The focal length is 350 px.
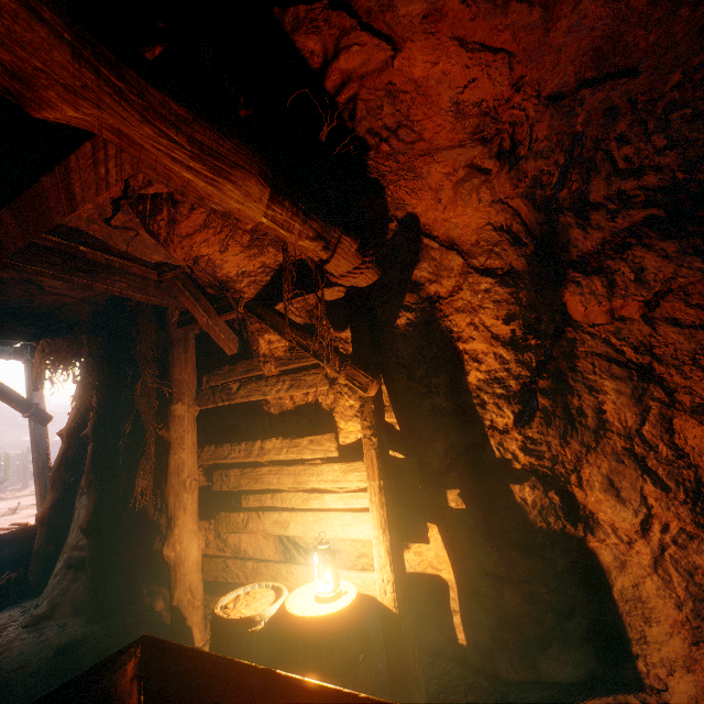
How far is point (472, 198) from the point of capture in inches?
106

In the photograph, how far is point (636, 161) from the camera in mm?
2734

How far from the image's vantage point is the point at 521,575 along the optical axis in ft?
10.4

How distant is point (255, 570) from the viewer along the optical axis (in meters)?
3.91

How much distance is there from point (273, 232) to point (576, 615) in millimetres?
4037

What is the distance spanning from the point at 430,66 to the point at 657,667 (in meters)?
4.67

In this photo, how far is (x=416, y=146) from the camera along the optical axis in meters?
2.54

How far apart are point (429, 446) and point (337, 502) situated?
3.65 ft

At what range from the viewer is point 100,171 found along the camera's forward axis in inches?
79.7

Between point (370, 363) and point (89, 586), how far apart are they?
17.2 ft

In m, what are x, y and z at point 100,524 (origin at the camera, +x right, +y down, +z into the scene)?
(-3.62, 2.48, 5.07)

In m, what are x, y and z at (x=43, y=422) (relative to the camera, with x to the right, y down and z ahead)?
(-5.87, 1.35, 6.70)

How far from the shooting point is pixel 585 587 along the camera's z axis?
309cm

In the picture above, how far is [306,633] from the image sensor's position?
8.41 ft

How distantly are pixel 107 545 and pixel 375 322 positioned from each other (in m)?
5.11

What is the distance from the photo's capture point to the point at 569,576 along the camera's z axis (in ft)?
10.2

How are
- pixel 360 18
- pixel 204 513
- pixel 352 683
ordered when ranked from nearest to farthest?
pixel 360 18 < pixel 352 683 < pixel 204 513

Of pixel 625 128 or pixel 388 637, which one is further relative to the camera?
pixel 388 637

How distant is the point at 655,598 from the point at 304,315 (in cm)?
398

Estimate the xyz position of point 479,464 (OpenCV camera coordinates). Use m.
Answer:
(1.18, 1.05, 3.27)

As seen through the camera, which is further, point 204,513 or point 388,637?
point 204,513

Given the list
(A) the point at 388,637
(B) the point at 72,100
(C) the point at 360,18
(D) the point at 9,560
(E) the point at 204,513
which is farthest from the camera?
(D) the point at 9,560

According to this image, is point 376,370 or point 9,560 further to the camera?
point 9,560
